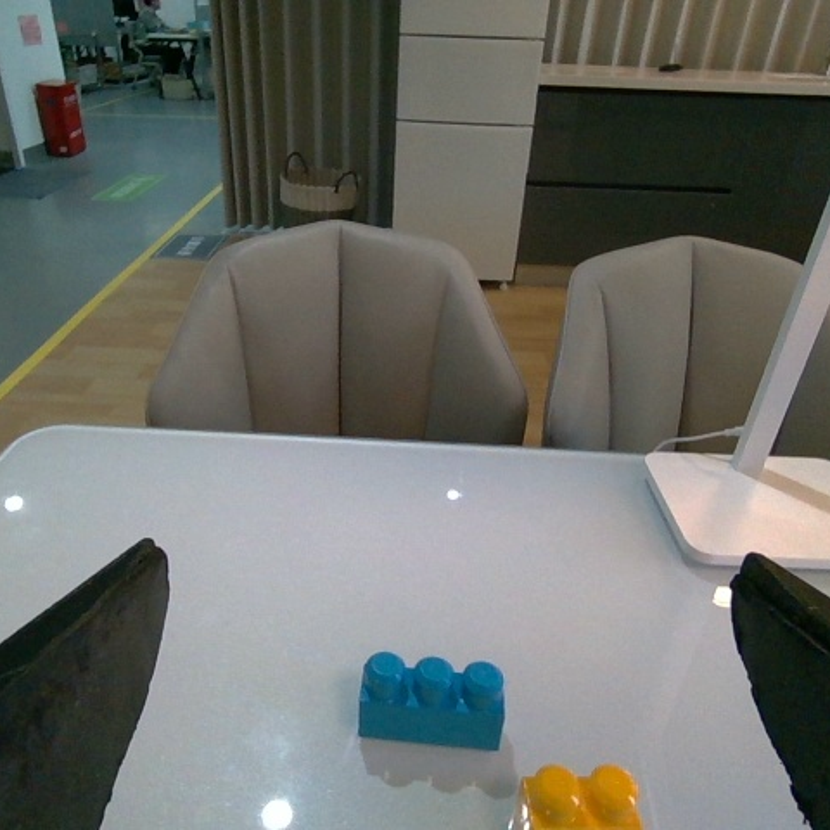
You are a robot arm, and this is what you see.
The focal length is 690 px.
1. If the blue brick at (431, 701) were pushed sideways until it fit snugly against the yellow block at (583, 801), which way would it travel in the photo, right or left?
right
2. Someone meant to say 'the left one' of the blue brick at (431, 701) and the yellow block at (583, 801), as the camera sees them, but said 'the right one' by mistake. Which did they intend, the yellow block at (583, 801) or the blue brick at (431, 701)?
the blue brick
